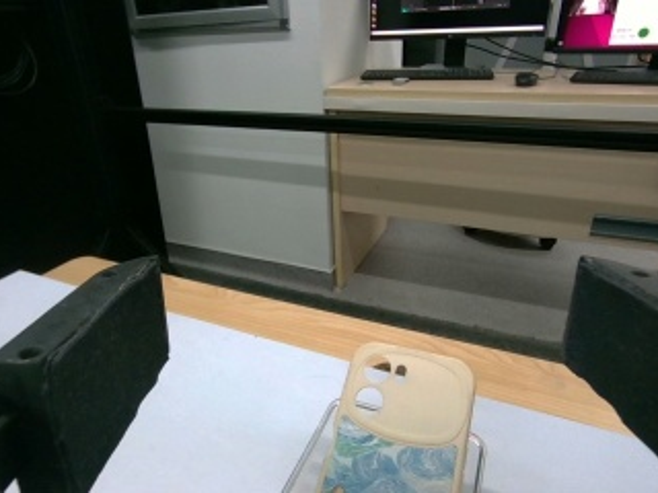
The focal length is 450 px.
Find the depth of the surface at [422, 247]. Give it in feet. Round it.

7 ft

